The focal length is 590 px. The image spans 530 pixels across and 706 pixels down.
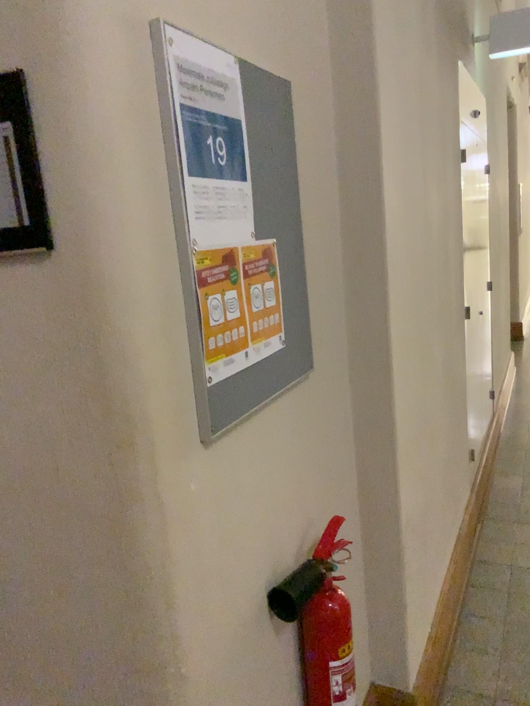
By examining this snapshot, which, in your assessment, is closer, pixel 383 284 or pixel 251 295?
pixel 251 295

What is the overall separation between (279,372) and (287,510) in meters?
0.31

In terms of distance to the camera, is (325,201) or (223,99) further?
(325,201)

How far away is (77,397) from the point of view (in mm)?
771

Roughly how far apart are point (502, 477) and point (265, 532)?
2604mm

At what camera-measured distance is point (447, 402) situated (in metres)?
2.20

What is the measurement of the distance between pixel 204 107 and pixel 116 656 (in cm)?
82

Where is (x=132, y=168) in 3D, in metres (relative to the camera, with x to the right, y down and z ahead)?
(-0.17, -0.23, 0.76)

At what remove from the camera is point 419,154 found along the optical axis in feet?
6.45

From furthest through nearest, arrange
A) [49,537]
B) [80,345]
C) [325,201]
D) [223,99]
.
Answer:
[325,201] > [223,99] > [49,537] > [80,345]

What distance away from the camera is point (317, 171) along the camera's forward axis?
4.41 feet

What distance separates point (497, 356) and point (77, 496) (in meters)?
3.25

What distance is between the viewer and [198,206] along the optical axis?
2.87ft

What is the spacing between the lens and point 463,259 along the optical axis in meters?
3.51

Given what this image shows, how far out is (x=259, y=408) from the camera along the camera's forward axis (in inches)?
43.0

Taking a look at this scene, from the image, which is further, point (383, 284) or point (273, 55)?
point (383, 284)

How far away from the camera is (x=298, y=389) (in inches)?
50.0

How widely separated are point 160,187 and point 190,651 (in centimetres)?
68

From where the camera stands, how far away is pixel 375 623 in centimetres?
167

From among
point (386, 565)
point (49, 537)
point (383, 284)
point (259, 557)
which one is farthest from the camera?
point (386, 565)

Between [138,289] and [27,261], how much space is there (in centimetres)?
14

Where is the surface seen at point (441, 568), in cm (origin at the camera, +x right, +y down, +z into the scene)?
(66, 83, 218)

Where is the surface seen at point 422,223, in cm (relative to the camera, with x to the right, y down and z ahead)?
(55, -42, 202)
